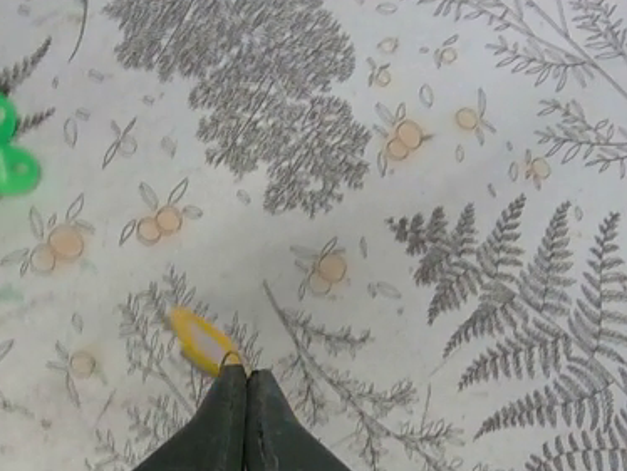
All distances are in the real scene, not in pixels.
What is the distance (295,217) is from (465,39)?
0.327 feet

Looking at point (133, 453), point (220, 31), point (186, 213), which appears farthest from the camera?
point (220, 31)

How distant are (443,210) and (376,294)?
0.135 ft

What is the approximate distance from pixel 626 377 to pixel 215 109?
179 millimetres

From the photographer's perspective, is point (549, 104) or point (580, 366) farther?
point (549, 104)

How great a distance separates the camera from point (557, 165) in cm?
26.3

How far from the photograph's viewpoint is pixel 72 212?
0.23 meters

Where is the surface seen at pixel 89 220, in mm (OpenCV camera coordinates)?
(-79, -5, 226)

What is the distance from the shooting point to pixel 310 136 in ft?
0.81

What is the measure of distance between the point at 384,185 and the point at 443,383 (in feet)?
0.24

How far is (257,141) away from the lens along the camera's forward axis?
24.4 cm

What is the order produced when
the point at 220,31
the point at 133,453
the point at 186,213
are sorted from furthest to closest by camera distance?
the point at 220,31 → the point at 186,213 → the point at 133,453

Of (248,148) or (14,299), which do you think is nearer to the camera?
(14,299)

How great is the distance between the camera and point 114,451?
0.682 ft

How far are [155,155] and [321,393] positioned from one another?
0.10 meters

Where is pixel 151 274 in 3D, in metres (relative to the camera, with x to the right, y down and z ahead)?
(-0.057, 0.013, 0.225)

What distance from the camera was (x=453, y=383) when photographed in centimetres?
23.4

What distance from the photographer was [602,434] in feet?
0.78

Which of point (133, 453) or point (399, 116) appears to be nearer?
point (133, 453)

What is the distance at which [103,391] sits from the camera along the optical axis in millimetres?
212

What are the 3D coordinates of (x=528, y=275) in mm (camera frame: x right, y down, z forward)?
(79, 15, 249)

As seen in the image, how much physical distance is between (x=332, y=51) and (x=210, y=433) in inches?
7.48

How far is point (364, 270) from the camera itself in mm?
239
